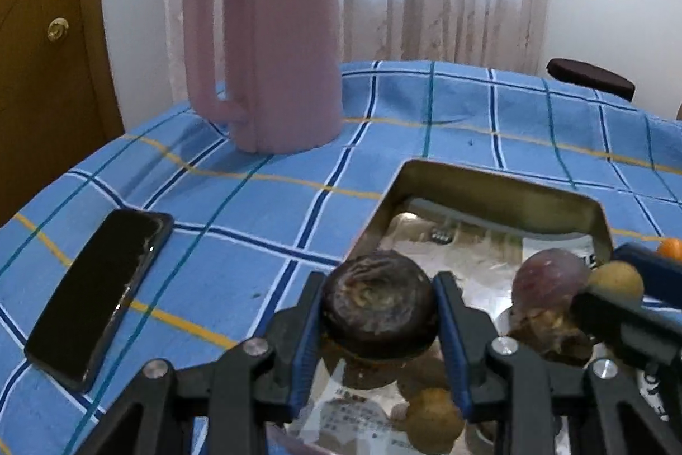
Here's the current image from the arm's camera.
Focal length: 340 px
Quick one: depth of the dark brown wrinkled fruit near (379,303)? Report lengths in meters.
Answer: That's 0.100 m.
How much jaw opening does the dark brown wrinkled fruit near (379,303) require? Report lengths in meters.
Answer: Probably around 0.035 m.
